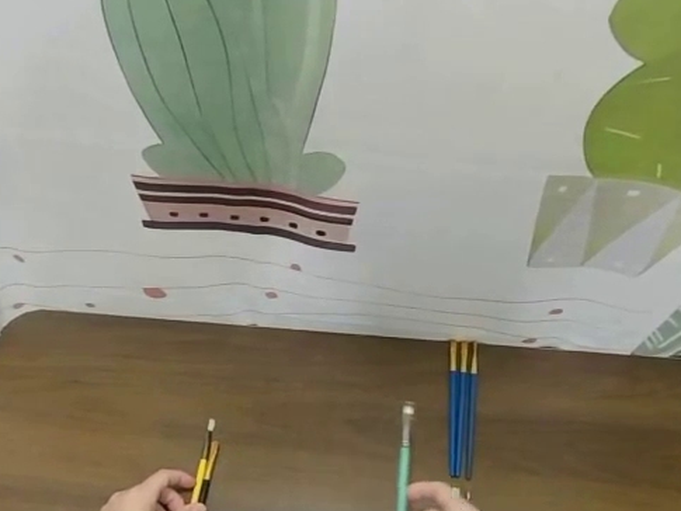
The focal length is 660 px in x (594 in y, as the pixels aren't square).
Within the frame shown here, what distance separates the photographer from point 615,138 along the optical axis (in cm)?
46.5

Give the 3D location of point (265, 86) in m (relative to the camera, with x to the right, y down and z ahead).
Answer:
(-0.052, -0.126, 0.463)

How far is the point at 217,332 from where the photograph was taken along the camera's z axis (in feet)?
2.42

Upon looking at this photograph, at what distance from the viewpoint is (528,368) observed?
0.71 metres

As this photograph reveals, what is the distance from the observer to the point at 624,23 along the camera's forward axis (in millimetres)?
398

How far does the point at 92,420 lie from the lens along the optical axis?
65.5 cm

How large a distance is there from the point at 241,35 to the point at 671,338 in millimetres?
519

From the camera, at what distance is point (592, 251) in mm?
565

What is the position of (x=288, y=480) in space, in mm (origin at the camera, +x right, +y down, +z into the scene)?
(-48, 233, 590)

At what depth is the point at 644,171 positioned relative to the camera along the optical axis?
48.5 centimetres

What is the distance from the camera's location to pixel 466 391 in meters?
0.67

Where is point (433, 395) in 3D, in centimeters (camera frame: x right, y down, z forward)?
(9.4, 15.9, 66.4)

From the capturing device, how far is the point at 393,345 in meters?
0.71
